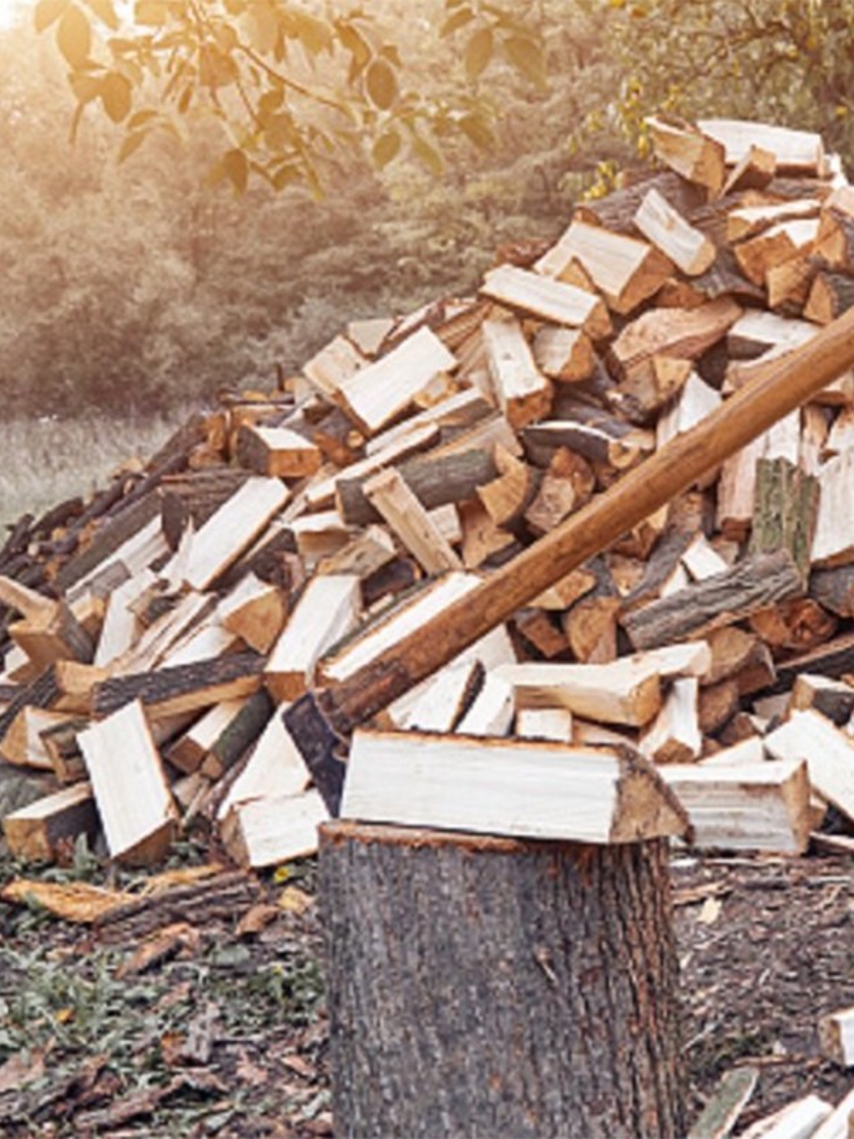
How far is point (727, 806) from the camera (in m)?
3.721
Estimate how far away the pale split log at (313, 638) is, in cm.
450.4
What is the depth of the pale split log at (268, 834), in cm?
400.4
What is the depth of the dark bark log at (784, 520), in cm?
442.2
